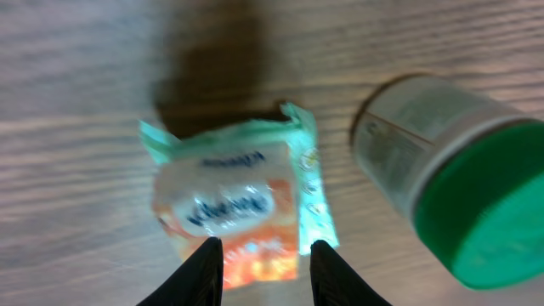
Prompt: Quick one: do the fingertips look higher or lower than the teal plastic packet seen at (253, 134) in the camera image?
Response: lower

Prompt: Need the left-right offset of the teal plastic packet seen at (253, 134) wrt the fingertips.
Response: 0.7 cm to the left

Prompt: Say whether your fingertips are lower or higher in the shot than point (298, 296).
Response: higher

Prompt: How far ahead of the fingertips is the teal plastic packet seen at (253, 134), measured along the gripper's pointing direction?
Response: approximately 4.5 cm

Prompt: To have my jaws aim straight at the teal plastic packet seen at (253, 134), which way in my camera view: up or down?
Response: up

